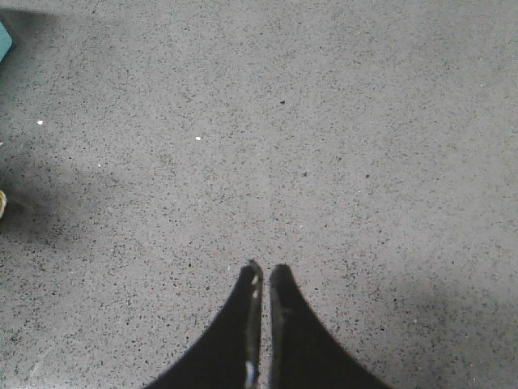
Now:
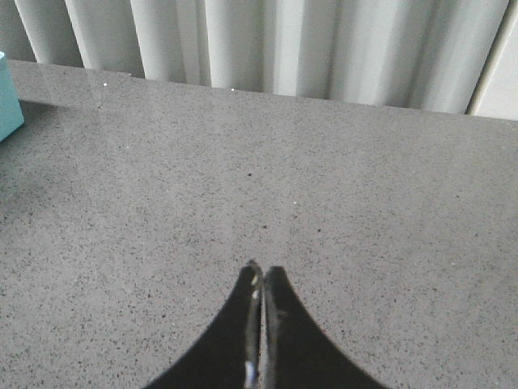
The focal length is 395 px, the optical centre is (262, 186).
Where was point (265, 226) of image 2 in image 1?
[305, 173]
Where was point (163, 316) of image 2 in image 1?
[208, 288]
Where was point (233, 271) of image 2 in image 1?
[274, 232]
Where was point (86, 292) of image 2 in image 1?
[125, 263]
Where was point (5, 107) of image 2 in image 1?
out of view
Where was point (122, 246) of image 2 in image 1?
[153, 206]
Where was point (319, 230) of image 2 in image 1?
[367, 176]
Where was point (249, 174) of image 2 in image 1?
[282, 102]
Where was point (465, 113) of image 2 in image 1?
out of view
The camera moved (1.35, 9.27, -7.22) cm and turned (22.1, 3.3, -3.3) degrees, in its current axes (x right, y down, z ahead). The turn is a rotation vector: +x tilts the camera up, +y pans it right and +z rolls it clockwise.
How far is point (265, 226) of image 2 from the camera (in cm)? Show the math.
In image 1: (305, 173)
Lens distortion: small
With the camera's turn undone = (305, 173) rotated by (-22.1, -3.3, 3.3) degrees = (280, 333)
Disparity in y = 333 − 226 = 107 px
Pixels from centre = 333 − 186 = 147 px
Depth = (focal length × move down − pixels from centre × move ahead) / disparity = (395 × 9.27 − 147 × (-7.22)) / 107 = (3661.65 − (-1061.34)) / 107 = 4722.99 / 107 = 44.1 cm
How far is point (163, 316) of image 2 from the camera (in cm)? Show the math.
In image 1: (208, 288)
Lens distortion: small
With the camera's turn undone = (208, 288) rotated by (-22.1, -3.3, 3.3) degrees = (159, 476)
Disparity in y = 476 − 316 = 160 px
Pixels from centre = 476 − 186 = 290 px
Depth = (focal length × move down − pixels from centre × move ahead) / disparity = (395 × 9.27 − 290 × (-7.22)) / 160 = (3661.65 − (-2093.8)) / 160 = 5755.45 / 160 = 36.0 cm
